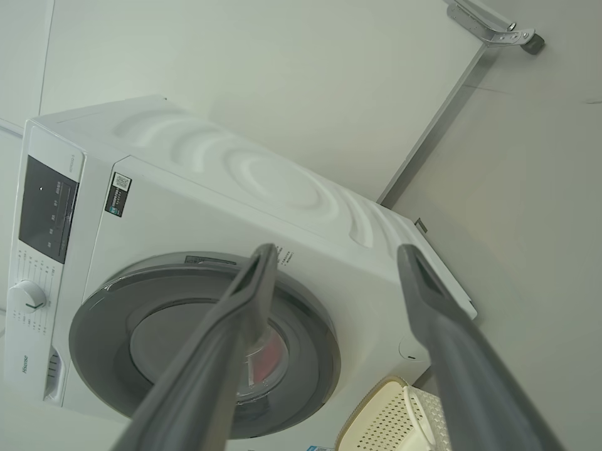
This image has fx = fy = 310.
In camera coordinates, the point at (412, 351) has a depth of 59.0 cm.
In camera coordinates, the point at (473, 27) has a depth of 80.8 cm.
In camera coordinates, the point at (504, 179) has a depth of 66.3 cm.
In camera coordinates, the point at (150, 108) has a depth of 66.6 cm.
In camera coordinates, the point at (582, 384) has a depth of 38.3 cm.
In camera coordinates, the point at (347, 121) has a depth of 93.3 cm.
